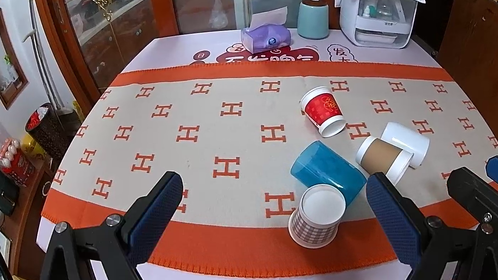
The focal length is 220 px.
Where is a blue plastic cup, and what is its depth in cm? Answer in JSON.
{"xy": [328, 173], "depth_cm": 28.9}
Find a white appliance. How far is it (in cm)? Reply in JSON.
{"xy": [378, 13], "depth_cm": 60.8}
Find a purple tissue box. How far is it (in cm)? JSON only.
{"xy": [266, 38], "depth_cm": 63.6}
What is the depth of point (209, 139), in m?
0.41
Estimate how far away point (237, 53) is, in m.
0.66
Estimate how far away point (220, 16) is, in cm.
80.4
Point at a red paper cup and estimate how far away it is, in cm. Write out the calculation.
Location: (323, 111)
Opposite edges: (311, 89), (332, 135)
Size in pixels = √((332 − 311)² + (135 − 89)²) = 51 px
True size ≈ 9.5 cm
Distance = focal length × true size / size in pixels = 220 × 9.5 / 51 = 41.0 cm
